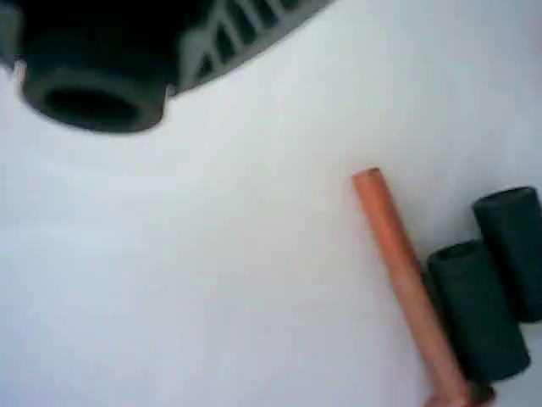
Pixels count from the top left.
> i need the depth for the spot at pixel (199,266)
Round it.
Maybe 23 centimeters.
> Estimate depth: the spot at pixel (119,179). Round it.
Depth: 23 centimeters.
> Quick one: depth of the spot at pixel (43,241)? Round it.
Roughly 23 centimeters.
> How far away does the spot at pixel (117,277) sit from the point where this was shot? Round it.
The spot at pixel (117,277) sits about 23 centimeters away.
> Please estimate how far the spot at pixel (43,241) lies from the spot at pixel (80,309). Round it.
The distance is about 5 centimeters.
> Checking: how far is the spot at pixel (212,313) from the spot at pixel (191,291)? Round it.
2 centimeters
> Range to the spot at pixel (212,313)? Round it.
23 centimeters or so.
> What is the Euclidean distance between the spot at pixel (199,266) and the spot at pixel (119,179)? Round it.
I'd say 7 centimeters.
